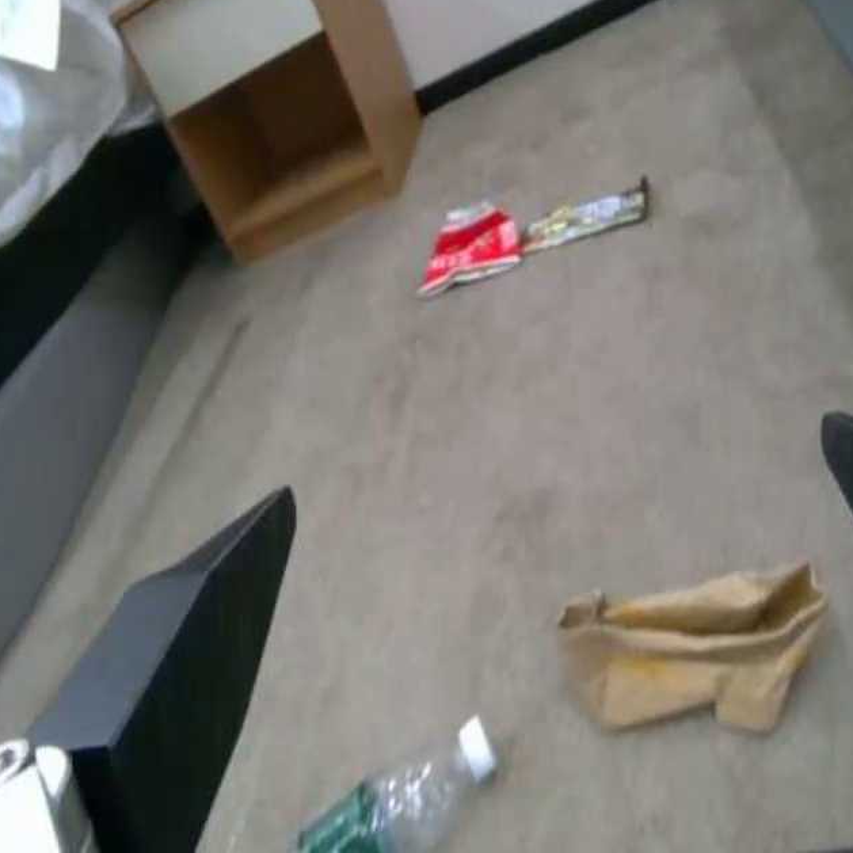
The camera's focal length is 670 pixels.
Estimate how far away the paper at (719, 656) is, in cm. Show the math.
Physical size ≈ 16.6 cm
Opposite edges: (573, 680), (814, 641)
Size in the image = sqrt((814 - 573)^2 + (680 - 641)^2) = 244 px
Depth = focal length * physical size / size in the image = 670 * 16.6 / 244 = 45.6 cm
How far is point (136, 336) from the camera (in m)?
1.303
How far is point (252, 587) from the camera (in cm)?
11.4
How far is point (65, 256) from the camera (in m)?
1.122
